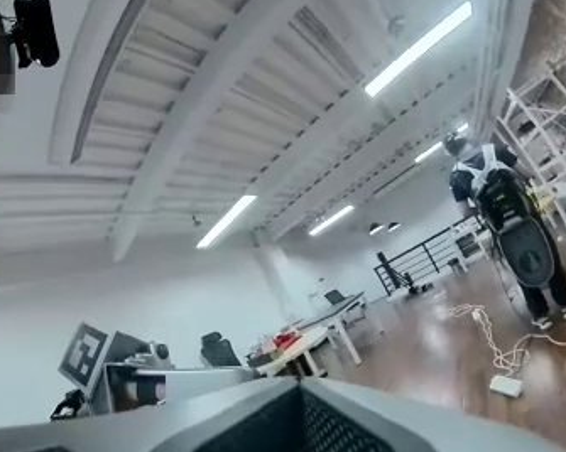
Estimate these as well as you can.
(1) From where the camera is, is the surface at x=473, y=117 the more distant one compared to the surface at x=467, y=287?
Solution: yep
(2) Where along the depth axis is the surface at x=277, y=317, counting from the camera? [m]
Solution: Around 4.82 m.
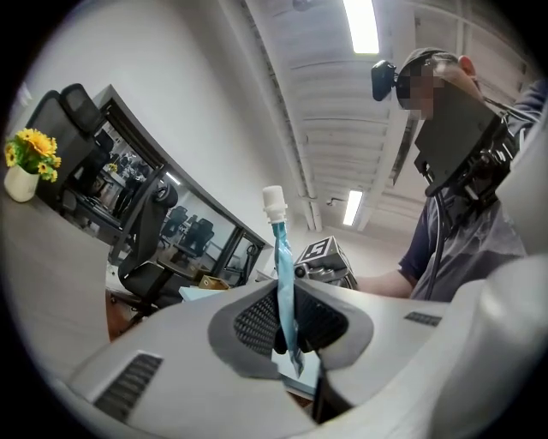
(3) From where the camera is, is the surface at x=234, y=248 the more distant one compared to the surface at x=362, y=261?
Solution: nope
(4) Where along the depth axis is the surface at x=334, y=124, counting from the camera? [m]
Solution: Around 1.55 m.
